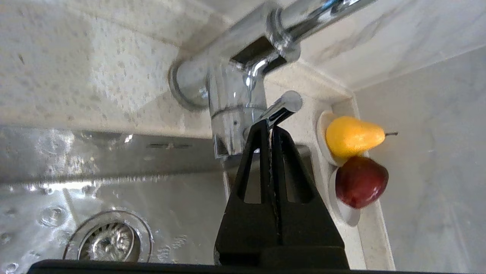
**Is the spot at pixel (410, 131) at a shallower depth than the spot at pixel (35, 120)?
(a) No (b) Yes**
a

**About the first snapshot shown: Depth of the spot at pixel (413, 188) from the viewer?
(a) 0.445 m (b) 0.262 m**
a

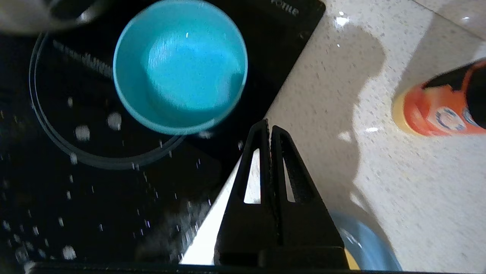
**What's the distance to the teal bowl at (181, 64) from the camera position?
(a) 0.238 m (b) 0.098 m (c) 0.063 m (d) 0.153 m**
a

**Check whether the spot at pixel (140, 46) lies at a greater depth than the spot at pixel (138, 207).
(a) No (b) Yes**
a

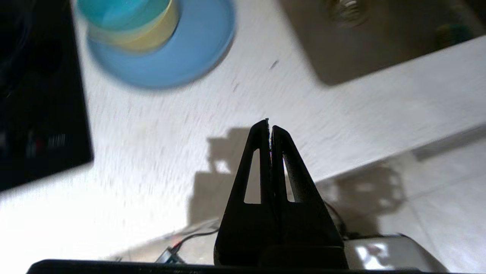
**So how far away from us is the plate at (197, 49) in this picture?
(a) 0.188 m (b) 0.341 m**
b

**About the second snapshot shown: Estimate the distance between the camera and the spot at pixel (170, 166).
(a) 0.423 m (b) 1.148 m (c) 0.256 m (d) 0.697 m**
c

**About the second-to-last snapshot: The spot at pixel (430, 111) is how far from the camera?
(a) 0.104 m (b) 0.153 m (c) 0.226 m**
c

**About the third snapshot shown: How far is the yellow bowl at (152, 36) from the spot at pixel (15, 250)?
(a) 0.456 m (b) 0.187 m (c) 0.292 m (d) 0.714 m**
c

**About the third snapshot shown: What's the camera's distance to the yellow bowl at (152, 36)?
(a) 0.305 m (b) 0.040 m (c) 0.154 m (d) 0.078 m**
a

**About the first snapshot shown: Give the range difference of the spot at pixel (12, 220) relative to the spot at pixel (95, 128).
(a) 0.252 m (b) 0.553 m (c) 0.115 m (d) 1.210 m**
c

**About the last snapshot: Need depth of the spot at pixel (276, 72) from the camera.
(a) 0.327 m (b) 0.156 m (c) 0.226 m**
a

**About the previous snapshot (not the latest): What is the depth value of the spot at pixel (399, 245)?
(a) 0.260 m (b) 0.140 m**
a

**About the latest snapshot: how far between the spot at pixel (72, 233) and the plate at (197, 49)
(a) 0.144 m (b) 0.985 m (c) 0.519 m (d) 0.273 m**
d

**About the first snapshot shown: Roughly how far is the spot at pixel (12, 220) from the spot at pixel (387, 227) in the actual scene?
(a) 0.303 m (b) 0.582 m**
b

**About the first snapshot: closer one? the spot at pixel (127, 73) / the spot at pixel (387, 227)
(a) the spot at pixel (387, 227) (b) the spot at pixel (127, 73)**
b

